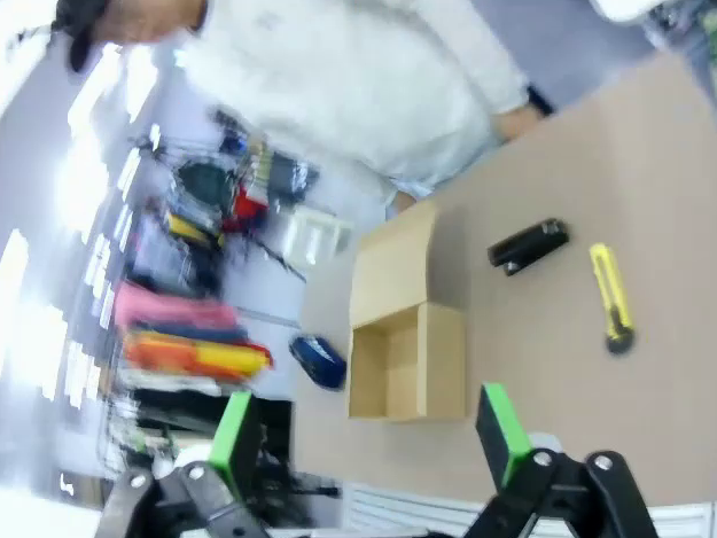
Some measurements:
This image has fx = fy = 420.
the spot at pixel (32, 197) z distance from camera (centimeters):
260
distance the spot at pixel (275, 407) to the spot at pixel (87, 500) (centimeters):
416
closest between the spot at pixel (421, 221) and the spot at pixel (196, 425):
spot at pixel (421, 221)
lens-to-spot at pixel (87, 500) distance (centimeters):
397
